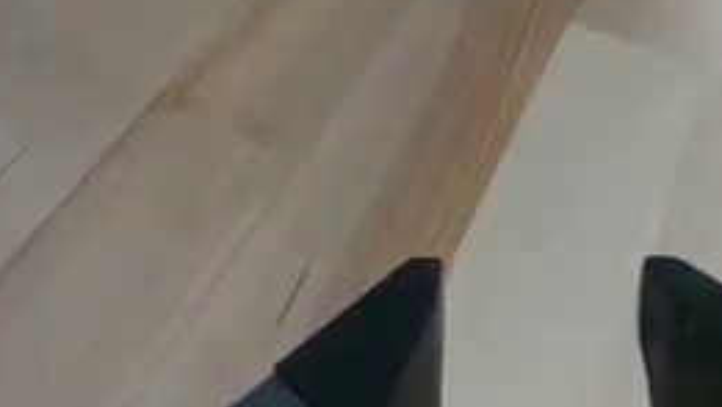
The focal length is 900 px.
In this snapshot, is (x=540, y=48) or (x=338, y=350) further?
(x=540, y=48)

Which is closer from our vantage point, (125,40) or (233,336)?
(233,336)

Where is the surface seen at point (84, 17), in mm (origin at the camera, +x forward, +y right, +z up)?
(271, -81, 55)

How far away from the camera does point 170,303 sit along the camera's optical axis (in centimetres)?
21.5

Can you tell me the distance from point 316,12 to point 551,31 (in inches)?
2.88

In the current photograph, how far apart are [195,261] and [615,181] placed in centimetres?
11.2

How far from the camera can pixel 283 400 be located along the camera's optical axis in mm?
72

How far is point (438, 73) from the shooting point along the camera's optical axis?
262 mm

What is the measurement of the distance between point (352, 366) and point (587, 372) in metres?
0.14

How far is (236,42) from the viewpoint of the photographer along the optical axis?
26.7 cm

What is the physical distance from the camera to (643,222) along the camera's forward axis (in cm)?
23.1

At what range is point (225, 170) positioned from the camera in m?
0.24

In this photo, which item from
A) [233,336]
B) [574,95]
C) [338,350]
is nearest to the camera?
[338,350]

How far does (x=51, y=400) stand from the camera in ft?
0.66

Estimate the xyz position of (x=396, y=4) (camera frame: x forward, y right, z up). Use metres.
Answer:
(0.279, 0.012, 0.063)

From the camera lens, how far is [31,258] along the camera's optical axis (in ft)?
0.73

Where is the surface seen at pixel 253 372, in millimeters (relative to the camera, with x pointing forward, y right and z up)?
(205, -23, -37)

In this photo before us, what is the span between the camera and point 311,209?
23.2 cm

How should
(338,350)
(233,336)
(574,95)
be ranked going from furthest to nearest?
(574,95) > (233,336) > (338,350)

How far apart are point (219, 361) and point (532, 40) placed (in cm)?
13.6

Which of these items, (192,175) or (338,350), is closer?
(338,350)

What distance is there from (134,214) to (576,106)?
125mm

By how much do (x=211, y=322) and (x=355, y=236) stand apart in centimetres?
4.0
